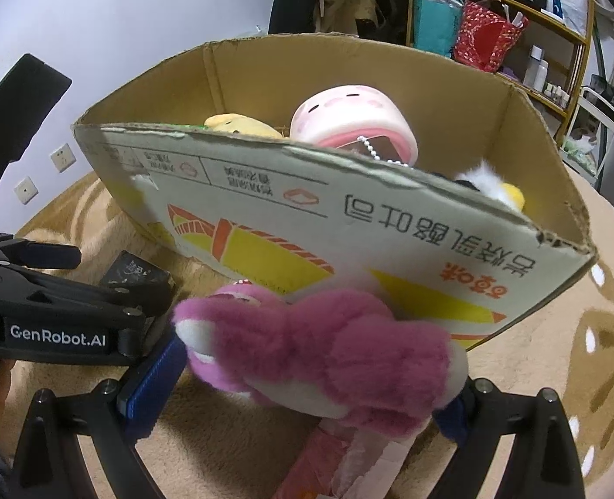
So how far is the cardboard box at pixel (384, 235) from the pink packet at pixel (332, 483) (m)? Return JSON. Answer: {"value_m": 0.104}
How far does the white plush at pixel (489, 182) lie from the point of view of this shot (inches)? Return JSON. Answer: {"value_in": 3.9}
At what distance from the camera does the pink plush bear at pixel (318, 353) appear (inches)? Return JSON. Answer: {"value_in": 3.1}
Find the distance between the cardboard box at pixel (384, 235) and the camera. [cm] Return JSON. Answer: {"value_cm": 7.2}
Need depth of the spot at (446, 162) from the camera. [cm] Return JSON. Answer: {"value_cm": 18.2}
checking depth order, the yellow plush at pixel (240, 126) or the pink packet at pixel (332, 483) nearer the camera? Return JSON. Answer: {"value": "pink packet"}
